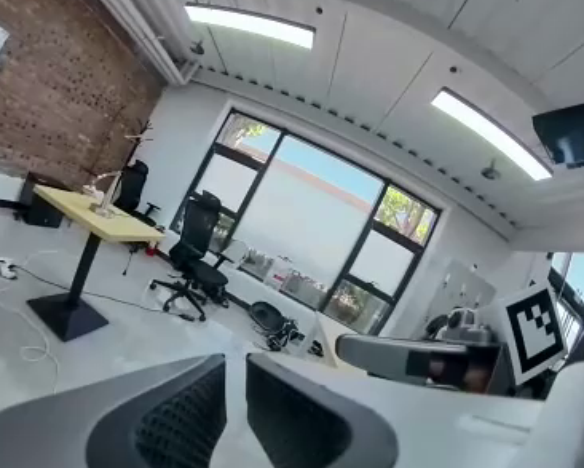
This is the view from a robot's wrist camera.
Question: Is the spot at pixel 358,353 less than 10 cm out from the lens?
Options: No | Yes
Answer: No

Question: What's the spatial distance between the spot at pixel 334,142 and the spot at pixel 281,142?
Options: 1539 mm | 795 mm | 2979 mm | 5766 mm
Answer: 795 mm

